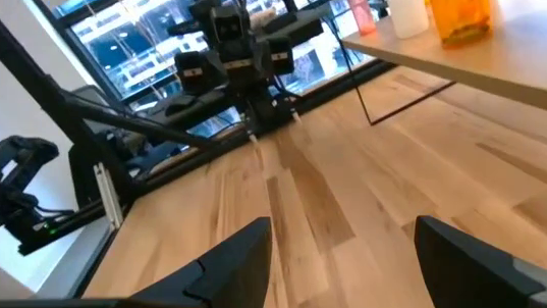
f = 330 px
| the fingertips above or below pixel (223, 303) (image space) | above |
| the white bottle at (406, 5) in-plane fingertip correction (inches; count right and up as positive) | [3.0, 3.8] |
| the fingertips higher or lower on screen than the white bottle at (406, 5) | lower |
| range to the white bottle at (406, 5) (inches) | 12.7 |
